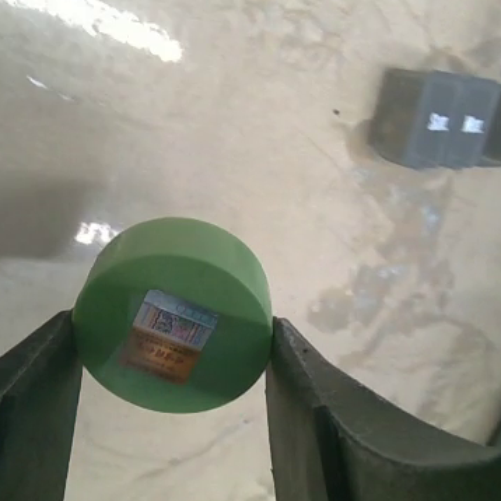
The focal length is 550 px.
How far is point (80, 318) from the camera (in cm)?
12.8
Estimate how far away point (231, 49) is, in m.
0.184
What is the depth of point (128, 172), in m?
0.179
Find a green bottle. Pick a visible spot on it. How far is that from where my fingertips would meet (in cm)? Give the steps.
Where the fingertips would meet: pixel (173, 328), depth ≈ 14.8 cm
Green bottle: pixel (171, 311), depth ≈ 12.7 cm
Ahead = object depth - fingertip depth = 12.7 - 14.8 = -2.1 cm
Right of the fingertips ≈ 0.1 cm
Down from the fingertips ≈ -0.7 cm
Distance = √(ahead² + right² + down²) = √((-2.1)² + 0.1² + (-0.7)²) = 2.2 cm
